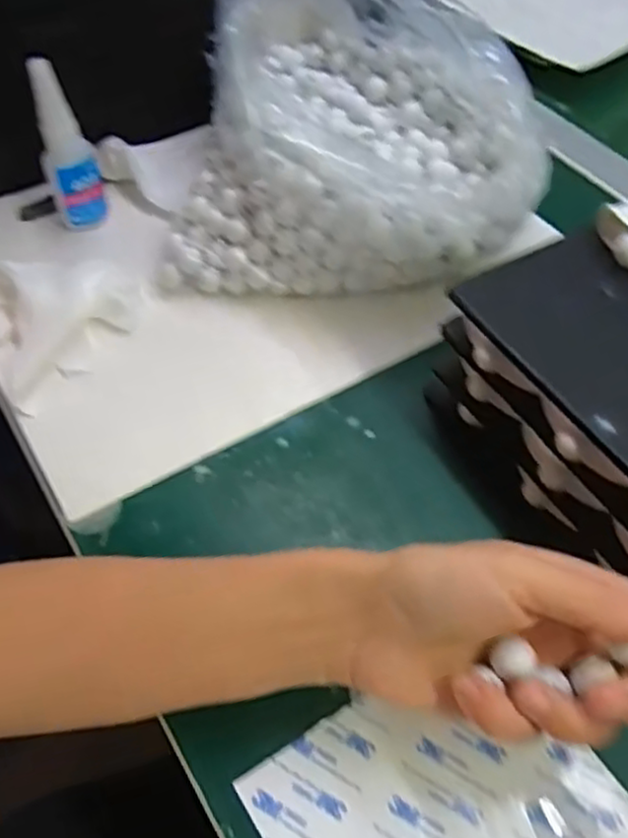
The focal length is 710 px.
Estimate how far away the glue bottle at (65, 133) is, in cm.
45.8
